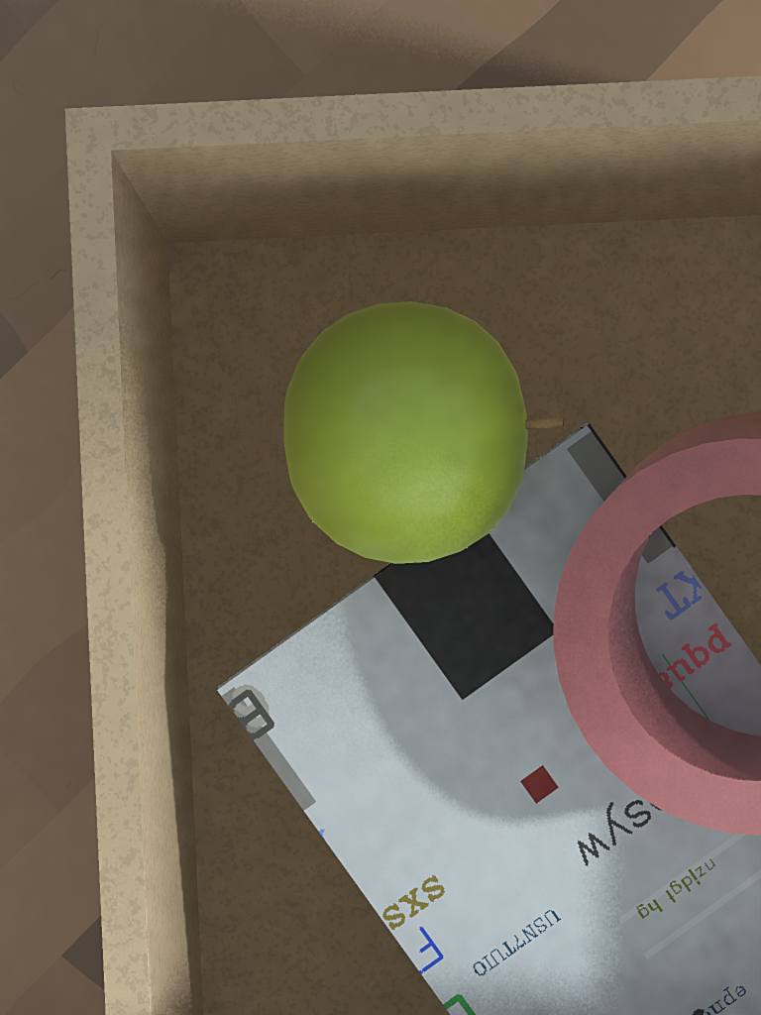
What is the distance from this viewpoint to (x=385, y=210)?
3.162 ft

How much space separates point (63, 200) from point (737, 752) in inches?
11.66

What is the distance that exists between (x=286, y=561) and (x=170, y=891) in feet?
0.510

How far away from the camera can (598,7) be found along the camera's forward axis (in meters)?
1.029

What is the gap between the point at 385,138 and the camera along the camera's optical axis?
80.8 centimetres

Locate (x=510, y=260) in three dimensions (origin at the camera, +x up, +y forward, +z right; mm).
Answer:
(78, 1024, 41)

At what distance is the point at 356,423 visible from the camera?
84.8cm

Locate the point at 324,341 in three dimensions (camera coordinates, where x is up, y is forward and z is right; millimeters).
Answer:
(44, 868, -15)

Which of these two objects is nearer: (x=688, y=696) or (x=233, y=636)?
(x=688, y=696)

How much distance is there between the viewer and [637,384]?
1023mm

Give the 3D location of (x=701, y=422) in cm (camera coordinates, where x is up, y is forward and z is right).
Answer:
(2.7, 102.2, 10.1)

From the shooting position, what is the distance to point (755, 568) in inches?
40.21

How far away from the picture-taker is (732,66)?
3.373ft

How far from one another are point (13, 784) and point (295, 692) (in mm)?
158

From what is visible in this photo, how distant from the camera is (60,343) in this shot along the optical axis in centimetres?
102.6

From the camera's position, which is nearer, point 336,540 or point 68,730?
point 336,540

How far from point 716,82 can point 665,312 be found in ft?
0.724

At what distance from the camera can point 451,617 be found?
901 millimetres

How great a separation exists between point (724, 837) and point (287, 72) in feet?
0.945

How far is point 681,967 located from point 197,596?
20.7 cm
